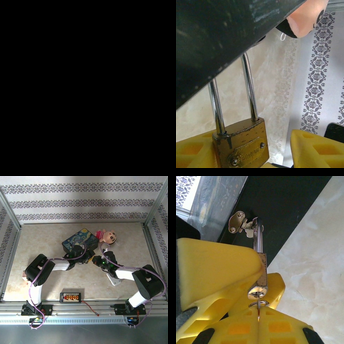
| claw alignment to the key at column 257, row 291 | Left by 0.0 inches / up by 0.6 inches |
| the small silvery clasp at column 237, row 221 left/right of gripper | Left |
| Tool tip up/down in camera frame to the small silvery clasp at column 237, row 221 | Up |
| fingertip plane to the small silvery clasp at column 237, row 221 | 2.1 inches |
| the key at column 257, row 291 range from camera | 3.5 inches |
